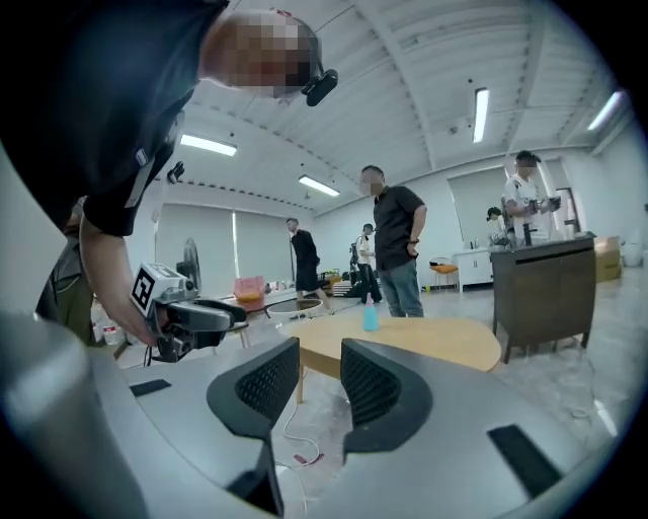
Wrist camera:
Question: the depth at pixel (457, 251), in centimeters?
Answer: I'd say 249 cm.

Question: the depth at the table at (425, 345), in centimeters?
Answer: I'd say 45 cm.

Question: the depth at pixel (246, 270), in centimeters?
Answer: I'd say 348 cm.

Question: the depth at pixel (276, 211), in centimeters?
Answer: I'd say 409 cm.

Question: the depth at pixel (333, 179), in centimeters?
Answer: I'd say 322 cm.

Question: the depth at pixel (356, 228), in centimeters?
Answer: I'd say 412 cm.

